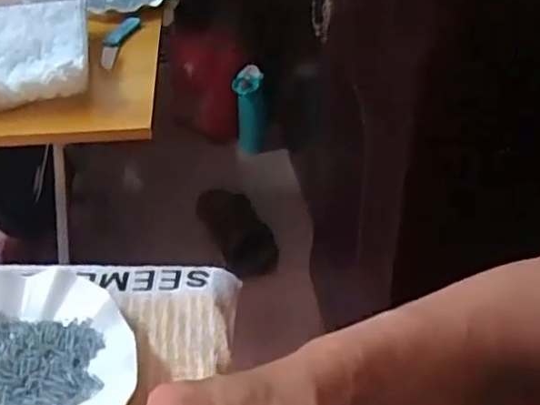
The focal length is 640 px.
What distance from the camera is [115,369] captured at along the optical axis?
0.42 m

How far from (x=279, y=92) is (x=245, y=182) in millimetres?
290

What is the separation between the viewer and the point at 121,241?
5.912ft

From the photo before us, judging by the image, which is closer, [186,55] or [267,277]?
[186,55]

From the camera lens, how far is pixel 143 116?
0.76 m

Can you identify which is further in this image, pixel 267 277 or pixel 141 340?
pixel 267 277

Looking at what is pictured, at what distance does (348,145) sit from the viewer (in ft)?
5.53

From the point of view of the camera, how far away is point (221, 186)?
176.9cm

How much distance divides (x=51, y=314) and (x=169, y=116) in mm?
1169

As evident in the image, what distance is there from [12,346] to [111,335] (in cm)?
6.9

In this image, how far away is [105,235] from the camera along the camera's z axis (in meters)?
1.77

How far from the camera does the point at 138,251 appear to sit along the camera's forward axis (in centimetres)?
183.3

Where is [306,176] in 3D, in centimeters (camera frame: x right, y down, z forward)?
(9.4, -7.4, 174.4)

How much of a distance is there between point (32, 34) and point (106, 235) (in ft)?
3.36

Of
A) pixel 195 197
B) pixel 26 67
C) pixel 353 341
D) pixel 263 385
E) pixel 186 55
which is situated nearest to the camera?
pixel 263 385

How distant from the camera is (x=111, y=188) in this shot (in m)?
1.68

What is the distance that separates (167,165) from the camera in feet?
5.50

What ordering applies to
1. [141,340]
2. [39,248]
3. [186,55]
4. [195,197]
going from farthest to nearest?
[195,197] > [186,55] > [39,248] > [141,340]

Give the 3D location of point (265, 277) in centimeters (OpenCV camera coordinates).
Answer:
(-2.0, 20.9, 190.3)

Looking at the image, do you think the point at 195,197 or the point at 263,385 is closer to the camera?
the point at 263,385

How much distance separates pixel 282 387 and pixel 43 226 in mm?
1124

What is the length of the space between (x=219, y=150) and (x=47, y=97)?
3.157 feet

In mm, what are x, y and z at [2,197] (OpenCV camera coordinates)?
(-541, -8, 1260)
